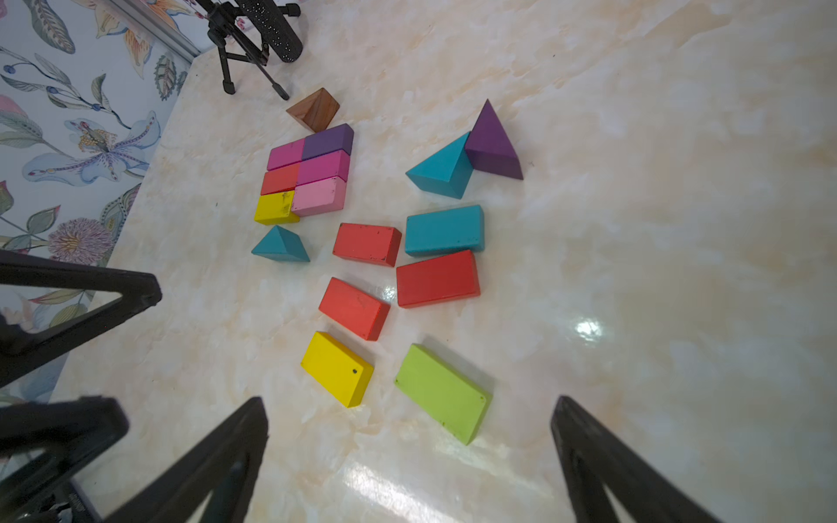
Operator: Let me check the distance from the teal brick at (446,231) to the purple triangle at (489,149). [m] Reply in plain English.
Robot: Straight line: 0.06 metres.
Operator: Judging by the image, how wide do you think the teal brick at (446,231) is? [m] Reply in plain English.
Robot: It's about 0.03 metres across.
Operator: Measure the teal brick at (446,231) for me, longest side. [m] Reply in plain English.
Robot: Probably 0.06 metres.
Operator: Okay, the teal brick at (446,231) versus the teal triangle at (280,246): which one's closer to the camera? Reply in plain English.
Robot: The teal brick is closest.
